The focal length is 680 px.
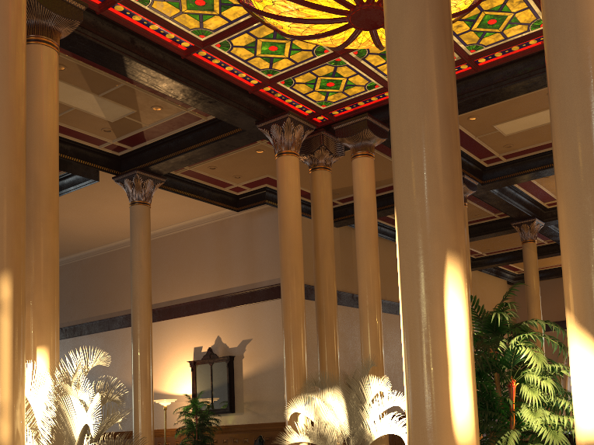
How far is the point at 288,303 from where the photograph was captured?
32.5ft

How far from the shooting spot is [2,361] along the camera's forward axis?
18.1 feet

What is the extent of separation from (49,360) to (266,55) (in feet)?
16.1

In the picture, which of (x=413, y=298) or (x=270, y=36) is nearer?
(x=413, y=298)

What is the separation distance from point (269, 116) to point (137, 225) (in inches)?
130

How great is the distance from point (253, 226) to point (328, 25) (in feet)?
27.0

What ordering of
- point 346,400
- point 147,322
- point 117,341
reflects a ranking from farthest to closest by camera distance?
point 117,341, point 147,322, point 346,400

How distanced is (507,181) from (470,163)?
97cm

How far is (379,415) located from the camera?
9.55 m

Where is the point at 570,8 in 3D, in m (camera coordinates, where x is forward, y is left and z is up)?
(3.00, -1.16, 0.91)

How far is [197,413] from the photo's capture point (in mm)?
14540

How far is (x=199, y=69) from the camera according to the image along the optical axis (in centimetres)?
978

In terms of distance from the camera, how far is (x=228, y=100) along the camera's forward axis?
1023 cm

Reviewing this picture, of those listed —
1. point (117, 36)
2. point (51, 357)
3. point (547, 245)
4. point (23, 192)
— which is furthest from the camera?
point (547, 245)

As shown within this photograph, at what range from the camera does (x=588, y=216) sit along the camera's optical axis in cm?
274

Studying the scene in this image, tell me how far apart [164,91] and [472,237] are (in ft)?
34.6

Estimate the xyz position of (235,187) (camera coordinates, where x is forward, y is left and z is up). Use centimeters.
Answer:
(1450, 126, 68)

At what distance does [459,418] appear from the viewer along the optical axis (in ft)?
9.75

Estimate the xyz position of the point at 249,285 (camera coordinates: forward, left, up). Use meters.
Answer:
(15.43, 1.03, -1.42)

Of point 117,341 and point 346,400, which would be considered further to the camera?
point 117,341

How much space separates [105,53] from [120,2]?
2.53 feet

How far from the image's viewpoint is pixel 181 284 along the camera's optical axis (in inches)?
664
